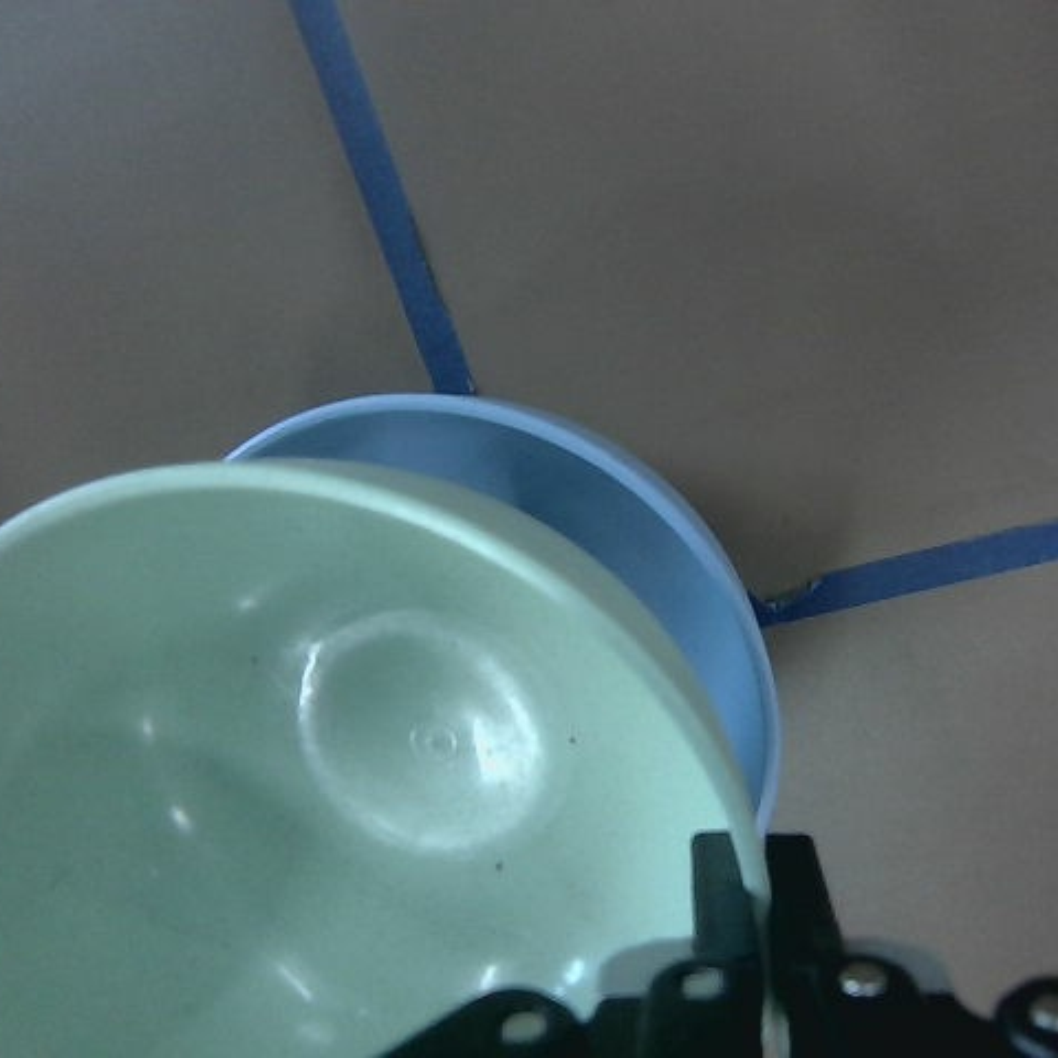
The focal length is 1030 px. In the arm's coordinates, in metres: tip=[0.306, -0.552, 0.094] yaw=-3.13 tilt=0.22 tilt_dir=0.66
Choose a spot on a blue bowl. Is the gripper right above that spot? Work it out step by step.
Blue bowl: pixel (607, 499)
Spot straight below the gripper: (795, 667)
Gap right in the picture ≈ -0.039 m
Gap up in the picture ≈ 0.047 m
Picture right, in the arm's axes = (cos(yaw), sin(yaw)) = (cos(-3.13), sin(-3.13)) = (-1.000, -0.012)
Picture up, in the arm's axes = (-sin(yaw), cos(yaw)) = (0.012, -1.000)
Move = gap right * picture right + gap up * picture up = -0.039 * (-1.000, -0.012) + 0.047 * (0.012, -1.000) = (0.040, -0.047) m
New position = tip + move = (0.306, -0.552) + (0.040, -0.047) = (0.346, -0.599) m
Length of the move = sqrt(0.040^2 + (-0.047)^2) = 0.062 m
Lined up (within 0.02 m)? 0.062 >= 0.02, so no
